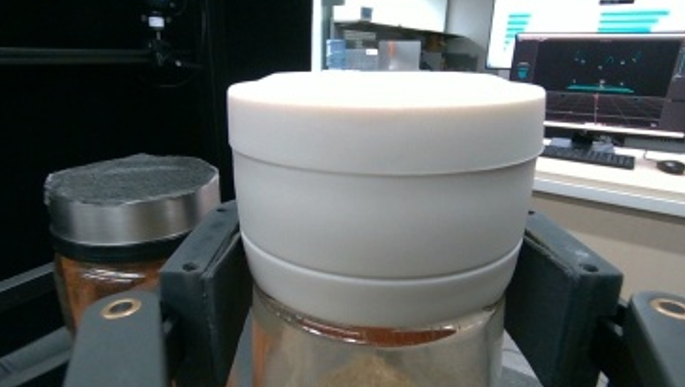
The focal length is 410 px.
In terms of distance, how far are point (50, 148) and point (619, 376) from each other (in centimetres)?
126.8

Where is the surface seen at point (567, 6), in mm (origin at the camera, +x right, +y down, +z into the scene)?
(1764, -1470, 3261)

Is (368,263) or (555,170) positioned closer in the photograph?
(368,263)

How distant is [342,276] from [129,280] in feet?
0.232

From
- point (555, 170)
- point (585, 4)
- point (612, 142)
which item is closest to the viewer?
point (555, 170)

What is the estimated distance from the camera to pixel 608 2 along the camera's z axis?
312.4cm

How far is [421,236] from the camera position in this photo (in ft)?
0.203

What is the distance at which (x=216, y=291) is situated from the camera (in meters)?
0.071

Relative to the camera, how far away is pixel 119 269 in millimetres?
113

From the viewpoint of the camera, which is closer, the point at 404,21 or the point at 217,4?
the point at 217,4

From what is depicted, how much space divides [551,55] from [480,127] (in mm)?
1792

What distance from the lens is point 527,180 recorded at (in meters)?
0.070

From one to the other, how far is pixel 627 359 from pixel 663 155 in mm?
1884

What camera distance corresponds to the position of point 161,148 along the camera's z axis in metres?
1.317

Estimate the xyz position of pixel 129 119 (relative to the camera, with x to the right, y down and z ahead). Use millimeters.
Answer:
(-635, -219, 1206)

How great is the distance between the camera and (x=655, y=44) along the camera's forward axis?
1433 millimetres

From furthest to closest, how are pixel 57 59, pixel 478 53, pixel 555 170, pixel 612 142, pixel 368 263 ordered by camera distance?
pixel 478 53
pixel 612 142
pixel 555 170
pixel 57 59
pixel 368 263

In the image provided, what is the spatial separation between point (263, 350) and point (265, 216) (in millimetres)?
31

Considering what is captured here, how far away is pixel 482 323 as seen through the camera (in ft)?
0.246

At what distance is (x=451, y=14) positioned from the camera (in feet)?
13.405

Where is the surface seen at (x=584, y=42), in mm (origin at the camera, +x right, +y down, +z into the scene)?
(891, -558, 1531)

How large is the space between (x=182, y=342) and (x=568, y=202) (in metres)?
1.450

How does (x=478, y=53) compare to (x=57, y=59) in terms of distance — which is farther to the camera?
(x=478, y=53)
